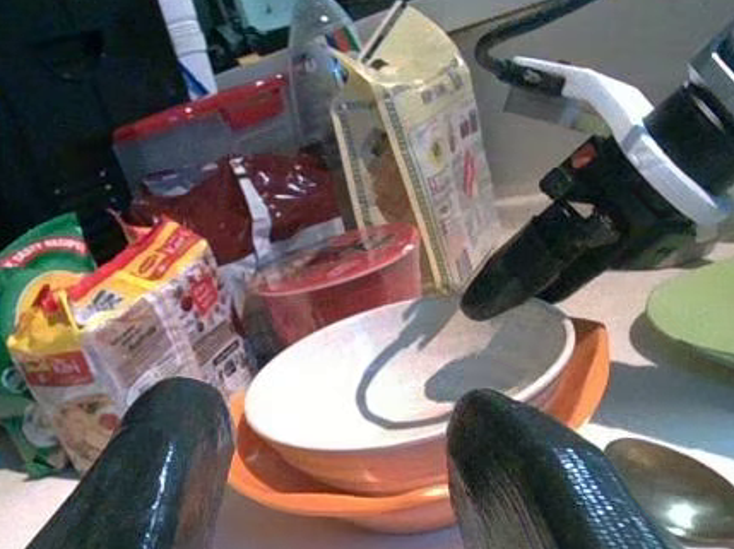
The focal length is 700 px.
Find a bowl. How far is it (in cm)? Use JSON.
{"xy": [353, 402], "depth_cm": 39.4}
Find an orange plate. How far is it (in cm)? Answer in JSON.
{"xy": [262, 478], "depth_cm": 32.4}
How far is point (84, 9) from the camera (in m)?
0.590
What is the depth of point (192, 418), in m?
0.088
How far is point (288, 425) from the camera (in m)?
0.361
